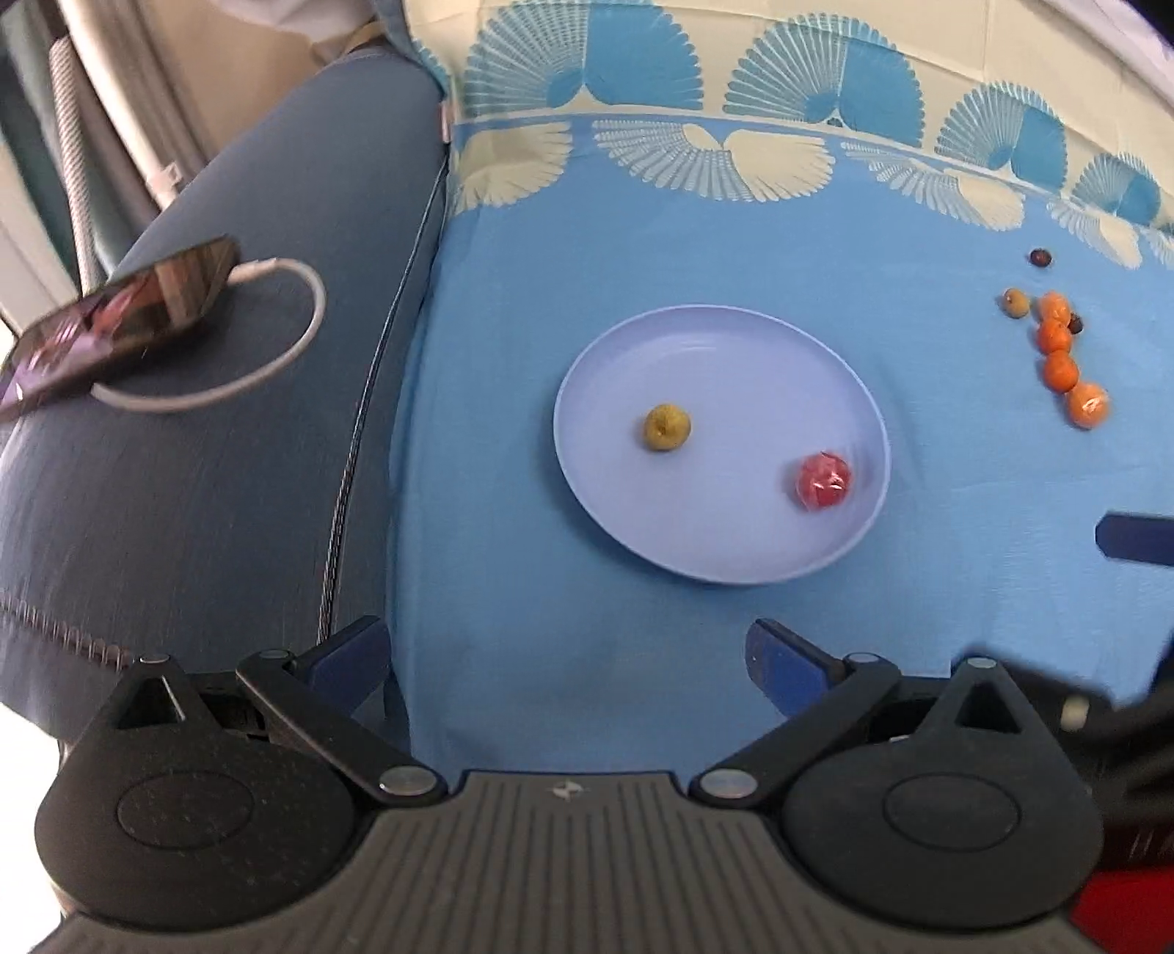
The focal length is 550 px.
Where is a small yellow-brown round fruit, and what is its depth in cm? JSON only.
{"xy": [666, 425], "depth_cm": 30.6}
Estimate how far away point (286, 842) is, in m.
0.044
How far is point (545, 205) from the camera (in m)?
0.481
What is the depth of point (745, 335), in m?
0.350
